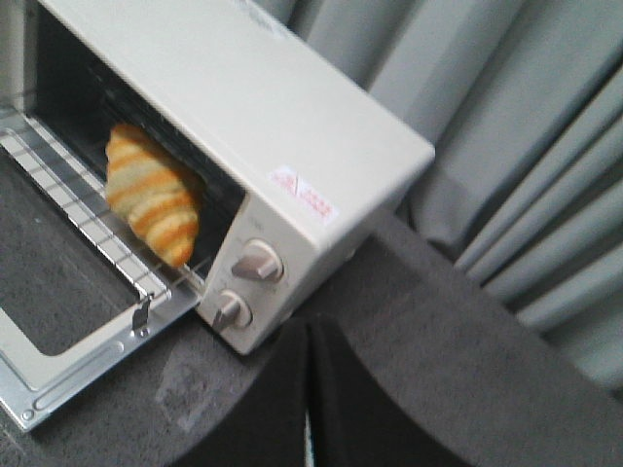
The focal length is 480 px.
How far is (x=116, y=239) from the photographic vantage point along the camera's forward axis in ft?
1.449

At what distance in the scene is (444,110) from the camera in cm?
58.7

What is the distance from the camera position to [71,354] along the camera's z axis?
0.366m

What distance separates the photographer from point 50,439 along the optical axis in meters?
0.352

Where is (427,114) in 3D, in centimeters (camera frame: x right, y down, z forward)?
(13.9, -13.5, 59.1)

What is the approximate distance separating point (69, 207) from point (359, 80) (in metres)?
0.409

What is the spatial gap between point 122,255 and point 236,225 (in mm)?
144

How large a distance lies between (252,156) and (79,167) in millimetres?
227

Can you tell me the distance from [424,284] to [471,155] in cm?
17.8

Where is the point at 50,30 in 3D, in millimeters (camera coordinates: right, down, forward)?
(-235, -171, 426)

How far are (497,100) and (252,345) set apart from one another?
0.381 m

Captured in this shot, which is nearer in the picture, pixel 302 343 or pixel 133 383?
pixel 302 343

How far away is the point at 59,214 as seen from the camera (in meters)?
0.474

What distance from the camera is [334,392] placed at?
79 mm

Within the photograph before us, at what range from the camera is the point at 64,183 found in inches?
17.94

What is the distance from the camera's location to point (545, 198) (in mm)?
552

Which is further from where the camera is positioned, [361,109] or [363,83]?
[363,83]

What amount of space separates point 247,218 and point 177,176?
98 mm

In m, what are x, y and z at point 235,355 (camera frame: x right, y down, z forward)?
(-0.077, 0.127, 0.457)

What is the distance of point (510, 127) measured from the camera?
1.788 feet

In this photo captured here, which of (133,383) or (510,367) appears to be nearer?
(133,383)

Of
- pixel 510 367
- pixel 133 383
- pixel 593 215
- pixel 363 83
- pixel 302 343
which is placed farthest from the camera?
pixel 363 83

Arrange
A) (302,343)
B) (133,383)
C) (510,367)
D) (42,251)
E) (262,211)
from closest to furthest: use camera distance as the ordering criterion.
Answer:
(302,343)
(262,211)
(133,383)
(42,251)
(510,367)
